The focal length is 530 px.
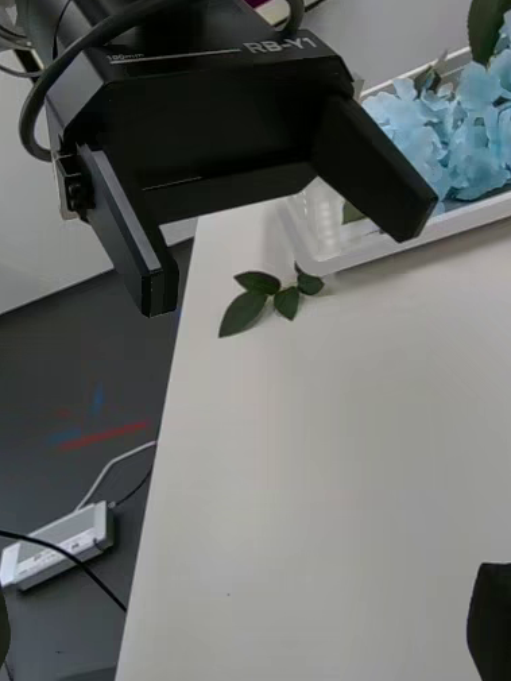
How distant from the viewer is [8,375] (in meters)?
2.490

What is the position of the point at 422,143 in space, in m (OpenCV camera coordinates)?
(0.167, -0.197, 0.530)

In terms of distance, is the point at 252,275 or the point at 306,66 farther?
the point at 252,275

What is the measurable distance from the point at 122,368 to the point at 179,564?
5.827ft

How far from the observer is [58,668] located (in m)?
1.262

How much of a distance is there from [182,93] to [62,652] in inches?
57.77

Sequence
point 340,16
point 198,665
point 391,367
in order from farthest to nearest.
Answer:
1. point 340,16
2. point 391,367
3. point 198,665

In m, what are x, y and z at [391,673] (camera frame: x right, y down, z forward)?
(0.079, 0.194, 0.319)

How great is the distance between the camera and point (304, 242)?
22.99 inches

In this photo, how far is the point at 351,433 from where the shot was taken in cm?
45.7

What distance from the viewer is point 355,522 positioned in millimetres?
397

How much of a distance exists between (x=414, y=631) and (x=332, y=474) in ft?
0.427

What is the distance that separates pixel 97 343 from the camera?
2.368m

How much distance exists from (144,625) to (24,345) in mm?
2515

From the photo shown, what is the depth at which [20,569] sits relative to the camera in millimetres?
1443

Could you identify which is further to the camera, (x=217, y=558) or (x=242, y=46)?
(x=217, y=558)

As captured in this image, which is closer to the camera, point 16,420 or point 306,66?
point 306,66

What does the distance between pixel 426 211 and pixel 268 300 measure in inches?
18.43

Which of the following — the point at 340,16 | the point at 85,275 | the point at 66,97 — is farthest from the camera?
the point at 85,275

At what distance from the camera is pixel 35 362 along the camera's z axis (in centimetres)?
248.2

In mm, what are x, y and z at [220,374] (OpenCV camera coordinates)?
(-39, 37, 586)

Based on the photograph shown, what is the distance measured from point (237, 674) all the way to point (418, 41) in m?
2.383

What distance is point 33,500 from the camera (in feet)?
5.765
